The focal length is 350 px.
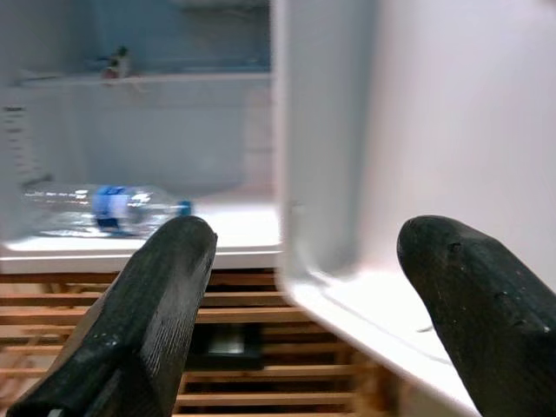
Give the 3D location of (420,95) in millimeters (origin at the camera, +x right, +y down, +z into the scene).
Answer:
(83, -65, 207)

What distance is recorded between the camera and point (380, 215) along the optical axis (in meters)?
0.250

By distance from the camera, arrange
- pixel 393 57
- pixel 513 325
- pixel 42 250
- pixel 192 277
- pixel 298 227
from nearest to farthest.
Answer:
pixel 513 325
pixel 192 277
pixel 393 57
pixel 298 227
pixel 42 250

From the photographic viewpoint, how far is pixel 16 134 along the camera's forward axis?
1.447 ft

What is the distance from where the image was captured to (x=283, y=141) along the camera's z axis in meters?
0.251

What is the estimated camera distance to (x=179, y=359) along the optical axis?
0.246ft

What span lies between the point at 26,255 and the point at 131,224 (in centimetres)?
13.6

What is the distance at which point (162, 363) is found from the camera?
64 mm

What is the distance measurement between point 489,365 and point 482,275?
0.017 meters

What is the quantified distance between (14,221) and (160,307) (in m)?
0.487

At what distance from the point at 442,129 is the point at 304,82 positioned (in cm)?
9.6

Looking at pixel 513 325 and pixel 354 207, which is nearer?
pixel 513 325

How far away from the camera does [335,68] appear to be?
9.60 inches

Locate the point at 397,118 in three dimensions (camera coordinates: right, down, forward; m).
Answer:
(0.075, -0.054, 0.222)

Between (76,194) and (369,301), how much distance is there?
0.390m

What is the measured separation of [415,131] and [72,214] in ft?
1.379

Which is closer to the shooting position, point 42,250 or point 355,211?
point 355,211

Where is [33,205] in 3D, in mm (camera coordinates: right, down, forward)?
(-322, 2, 455)

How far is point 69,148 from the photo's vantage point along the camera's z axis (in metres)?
0.532

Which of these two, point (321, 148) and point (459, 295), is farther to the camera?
point (321, 148)

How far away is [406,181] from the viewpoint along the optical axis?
228mm

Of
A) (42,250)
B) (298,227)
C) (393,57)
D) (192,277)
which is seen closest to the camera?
(192,277)

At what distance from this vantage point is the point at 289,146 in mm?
254
